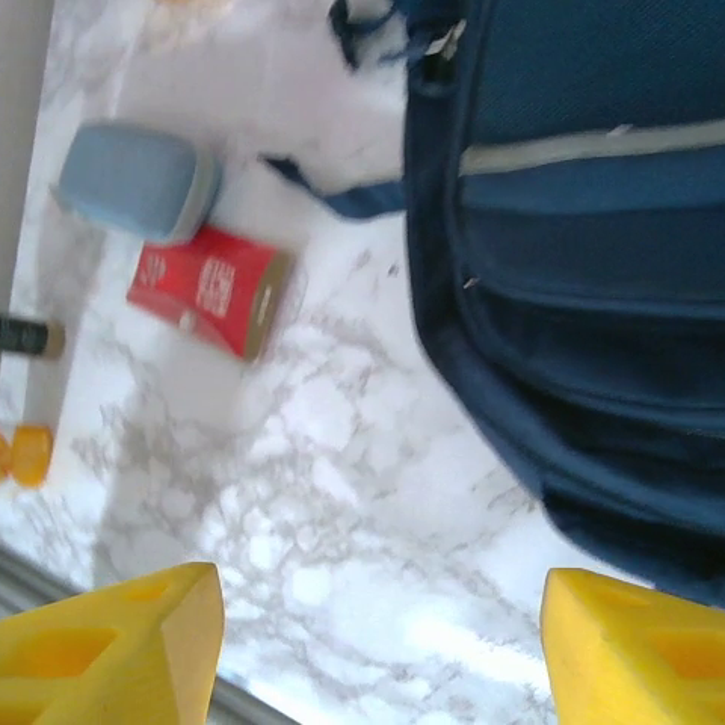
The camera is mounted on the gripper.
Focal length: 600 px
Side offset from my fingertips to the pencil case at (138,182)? left: 0.180m
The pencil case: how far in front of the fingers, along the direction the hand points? 0.376m
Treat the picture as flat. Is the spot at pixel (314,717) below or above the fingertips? below
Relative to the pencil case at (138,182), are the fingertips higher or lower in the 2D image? lower
